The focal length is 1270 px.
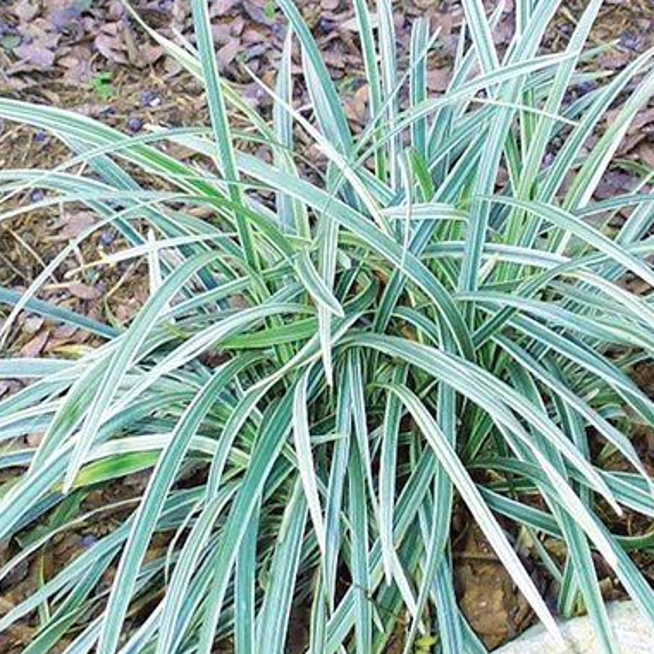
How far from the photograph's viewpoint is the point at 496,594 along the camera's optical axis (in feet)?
6.99

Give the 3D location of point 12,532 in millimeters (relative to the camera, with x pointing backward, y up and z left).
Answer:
(-2187, -347, 529)

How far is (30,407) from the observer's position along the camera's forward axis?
6.93ft

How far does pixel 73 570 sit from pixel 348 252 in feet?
2.25

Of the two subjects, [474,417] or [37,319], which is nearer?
[474,417]

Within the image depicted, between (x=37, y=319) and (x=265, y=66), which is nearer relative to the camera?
(x=37, y=319)

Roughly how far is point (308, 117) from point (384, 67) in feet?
2.67

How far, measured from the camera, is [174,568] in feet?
6.77

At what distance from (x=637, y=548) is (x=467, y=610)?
0.99 ft

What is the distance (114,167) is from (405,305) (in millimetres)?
573

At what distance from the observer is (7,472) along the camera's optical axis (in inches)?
92.0

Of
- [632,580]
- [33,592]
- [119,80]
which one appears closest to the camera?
[632,580]

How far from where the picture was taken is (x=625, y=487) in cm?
202

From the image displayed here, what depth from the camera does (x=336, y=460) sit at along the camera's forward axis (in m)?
2.00

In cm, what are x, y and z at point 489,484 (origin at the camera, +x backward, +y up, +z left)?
(-219, -27, -28)

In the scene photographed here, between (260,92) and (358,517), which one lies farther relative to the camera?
(260,92)

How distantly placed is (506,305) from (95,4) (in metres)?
1.76

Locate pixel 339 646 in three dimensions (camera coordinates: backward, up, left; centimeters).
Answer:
(-199, -50, -2)

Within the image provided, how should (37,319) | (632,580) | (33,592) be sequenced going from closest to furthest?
(632,580)
(33,592)
(37,319)

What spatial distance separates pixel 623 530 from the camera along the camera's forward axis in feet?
7.11

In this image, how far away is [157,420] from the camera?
218 centimetres

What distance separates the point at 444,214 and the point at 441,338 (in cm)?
22

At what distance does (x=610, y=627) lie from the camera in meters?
1.94
